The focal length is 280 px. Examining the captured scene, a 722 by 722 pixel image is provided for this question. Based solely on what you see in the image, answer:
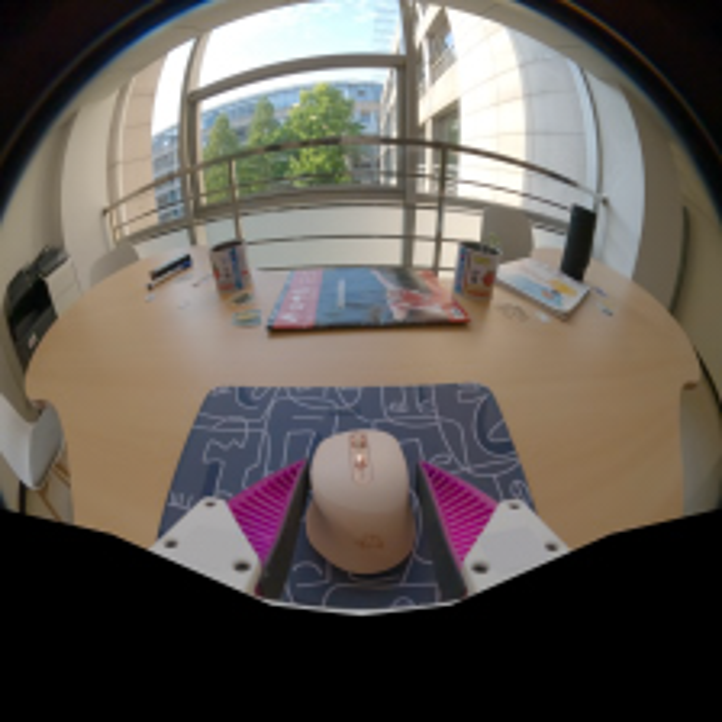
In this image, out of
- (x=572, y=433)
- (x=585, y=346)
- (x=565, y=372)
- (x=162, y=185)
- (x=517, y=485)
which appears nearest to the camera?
(x=517, y=485)

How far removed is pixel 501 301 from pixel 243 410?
434 mm

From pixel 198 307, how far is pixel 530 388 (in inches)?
20.73

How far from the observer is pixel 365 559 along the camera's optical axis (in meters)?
0.13

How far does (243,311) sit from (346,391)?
0.809 feet

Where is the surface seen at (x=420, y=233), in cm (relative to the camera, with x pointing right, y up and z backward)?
(38.3, 81.9, -167.5)

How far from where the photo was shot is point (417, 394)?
0.28 meters

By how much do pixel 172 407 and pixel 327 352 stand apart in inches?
7.69

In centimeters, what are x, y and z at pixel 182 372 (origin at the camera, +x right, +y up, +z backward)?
(-22.8, -1.5, -30.6)

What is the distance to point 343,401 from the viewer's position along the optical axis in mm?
270

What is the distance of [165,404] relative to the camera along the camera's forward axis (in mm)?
263

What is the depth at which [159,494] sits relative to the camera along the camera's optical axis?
0.586 ft

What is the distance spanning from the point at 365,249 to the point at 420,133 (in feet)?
2.88

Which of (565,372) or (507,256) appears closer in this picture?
(565,372)

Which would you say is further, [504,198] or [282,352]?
[504,198]

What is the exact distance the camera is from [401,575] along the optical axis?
0.473 feet

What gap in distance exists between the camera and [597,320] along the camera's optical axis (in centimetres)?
41.4

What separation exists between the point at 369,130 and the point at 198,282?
1485 mm

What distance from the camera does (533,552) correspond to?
0.06 metres

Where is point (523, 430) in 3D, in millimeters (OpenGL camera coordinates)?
(159, -69, -237)

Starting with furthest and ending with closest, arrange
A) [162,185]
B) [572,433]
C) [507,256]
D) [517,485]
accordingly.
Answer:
[162,185]
[507,256]
[572,433]
[517,485]

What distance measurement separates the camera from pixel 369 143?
1280mm

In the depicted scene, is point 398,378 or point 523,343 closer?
point 398,378
